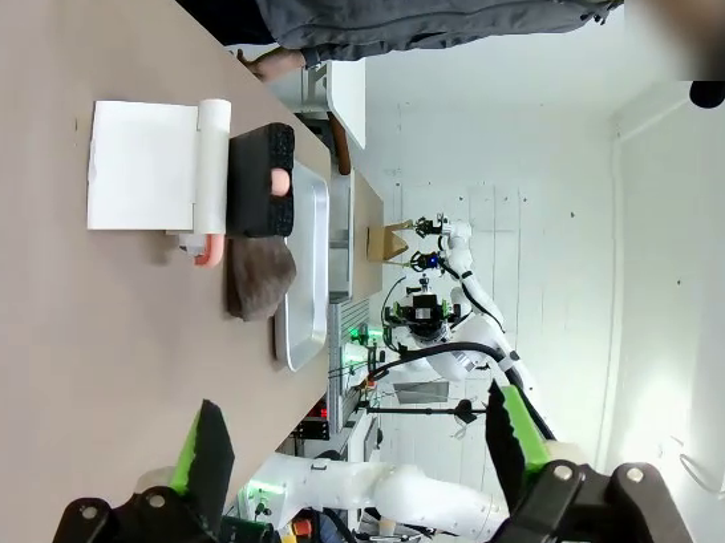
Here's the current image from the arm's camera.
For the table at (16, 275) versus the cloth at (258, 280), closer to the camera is the table.
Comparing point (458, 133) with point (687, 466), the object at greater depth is point (458, 133).
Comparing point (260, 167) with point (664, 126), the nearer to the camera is point (260, 167).
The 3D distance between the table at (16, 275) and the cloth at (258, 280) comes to 14.7 inches.
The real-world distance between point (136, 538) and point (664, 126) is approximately 136.3 inches.
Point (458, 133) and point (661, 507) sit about 162.6 inches from each other.
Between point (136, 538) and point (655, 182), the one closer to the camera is point (136, 538).
